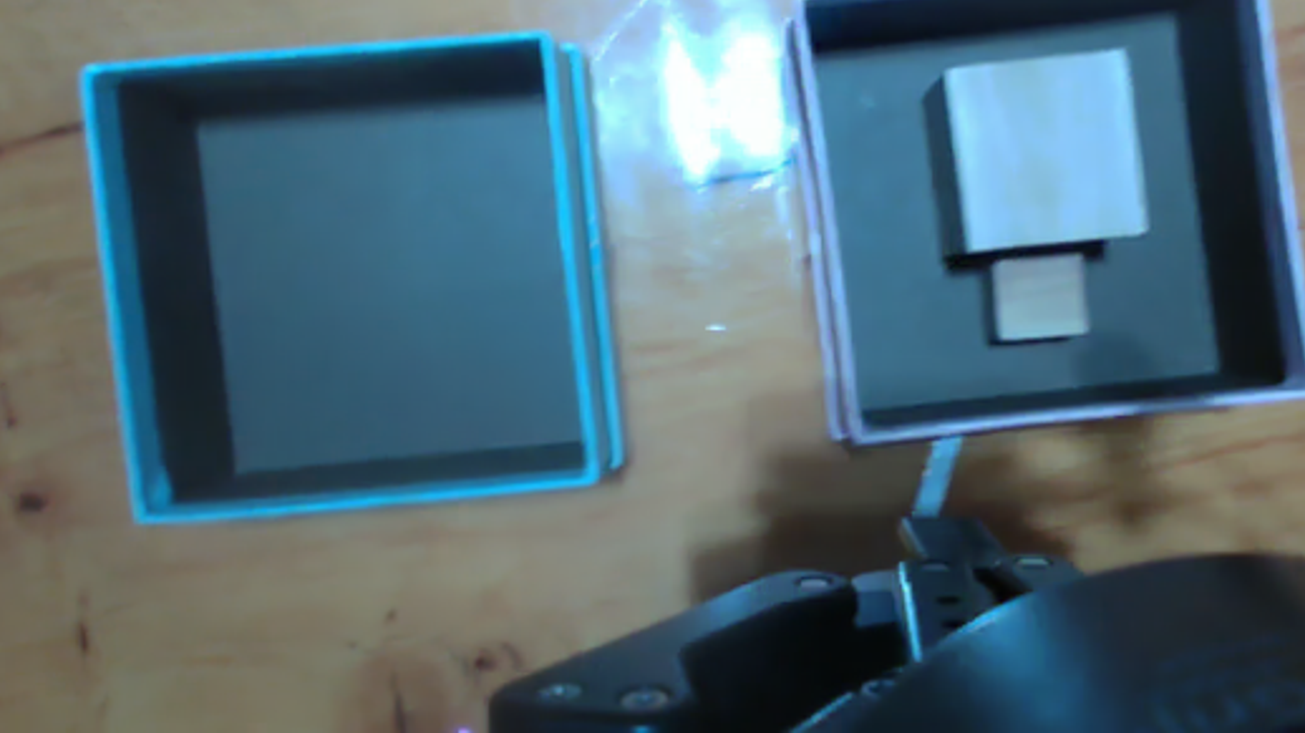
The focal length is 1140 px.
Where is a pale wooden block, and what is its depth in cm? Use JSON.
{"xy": [1041, 303], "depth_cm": 39.7}
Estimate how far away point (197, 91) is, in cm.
38.8
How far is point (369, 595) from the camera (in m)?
0.437
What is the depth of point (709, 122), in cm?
43.5
